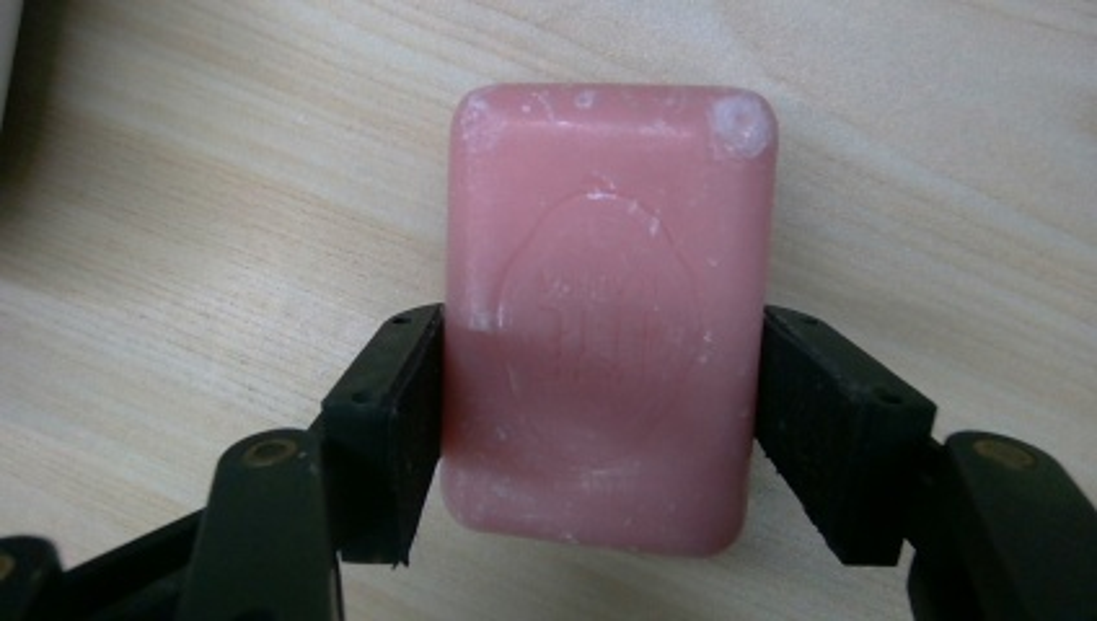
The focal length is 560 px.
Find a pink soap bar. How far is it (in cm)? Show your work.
Location: (611, 177)
Edges: (600, 545), (615, 87)
Apparent size = √((615 − 600)² + (545 − 87)²) = 458 px
Actual size ≈ 6.7 cm
Depth = focal length × actual size ÷ apparent size = 560 × 6.7 ÷ 458 = 8.2 cm
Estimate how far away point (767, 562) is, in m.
0.118
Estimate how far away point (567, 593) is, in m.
0.125
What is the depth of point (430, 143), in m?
0.118
